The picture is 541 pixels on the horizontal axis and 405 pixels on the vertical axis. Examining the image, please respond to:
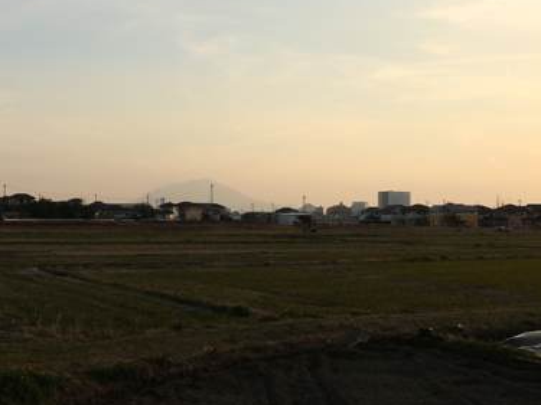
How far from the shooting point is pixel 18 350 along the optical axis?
550 inches

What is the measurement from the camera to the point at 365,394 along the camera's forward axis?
12.2 m

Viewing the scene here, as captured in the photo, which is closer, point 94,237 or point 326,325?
point 326,325

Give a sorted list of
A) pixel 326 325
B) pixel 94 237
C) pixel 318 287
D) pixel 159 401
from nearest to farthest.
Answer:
pixel 159 401 → pixel 326 325 → pixel 318 287 → pixel 94 237

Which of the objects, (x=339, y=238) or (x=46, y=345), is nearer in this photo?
(x=46, y=345)

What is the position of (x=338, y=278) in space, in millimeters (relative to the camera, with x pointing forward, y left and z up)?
(34502, -2793, -3384)

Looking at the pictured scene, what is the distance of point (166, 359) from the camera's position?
13.1 metres

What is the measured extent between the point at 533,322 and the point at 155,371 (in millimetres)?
11827

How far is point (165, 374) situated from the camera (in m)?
12.4

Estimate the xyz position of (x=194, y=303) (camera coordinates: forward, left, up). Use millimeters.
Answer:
(24064, 2510, -3233)

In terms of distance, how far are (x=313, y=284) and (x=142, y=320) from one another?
499 inches

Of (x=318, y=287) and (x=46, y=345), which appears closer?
(x=46, y=345)

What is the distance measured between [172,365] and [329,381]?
104 inches

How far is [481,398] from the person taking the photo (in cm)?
1230

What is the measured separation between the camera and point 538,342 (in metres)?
18.1

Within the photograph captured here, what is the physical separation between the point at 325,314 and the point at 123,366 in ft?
34.1

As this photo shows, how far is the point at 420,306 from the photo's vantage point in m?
24.5

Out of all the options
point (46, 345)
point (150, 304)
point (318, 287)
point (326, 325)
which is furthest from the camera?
point (318, 287)

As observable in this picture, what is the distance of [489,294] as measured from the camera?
2885cm

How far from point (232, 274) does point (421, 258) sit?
54.7 feet

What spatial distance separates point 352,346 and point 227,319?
511 centimetres

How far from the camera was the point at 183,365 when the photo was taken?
43.3ft

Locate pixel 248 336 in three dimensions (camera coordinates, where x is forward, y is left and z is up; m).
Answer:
(16.50, 0.54, -2.89)
